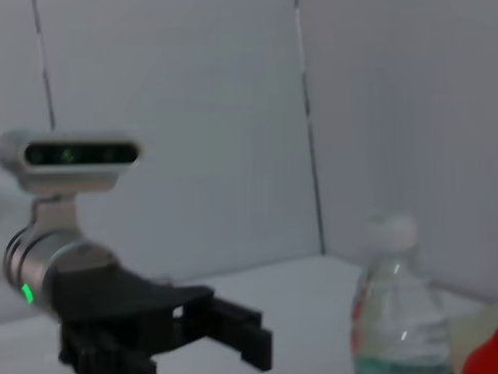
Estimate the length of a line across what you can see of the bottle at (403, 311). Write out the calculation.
True span ~ 5.3 cm
Opposite edges: (352, 317), (442, 308)
Span in the image = sqrt((442 - 352)**2 + (317 - 308)**2) = 90 px
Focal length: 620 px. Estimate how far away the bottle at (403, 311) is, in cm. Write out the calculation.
Distance = focal length * true span / span in the image = 620 * 5.3 / 90 = 36.5 cm
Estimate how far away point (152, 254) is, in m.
0.924
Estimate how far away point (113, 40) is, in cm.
88.2
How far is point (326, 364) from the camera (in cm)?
59.4
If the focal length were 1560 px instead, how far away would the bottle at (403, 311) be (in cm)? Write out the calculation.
Distance = focal length * true span / span in the image = 1560 * 5.3 / 90 = 91.9 cm
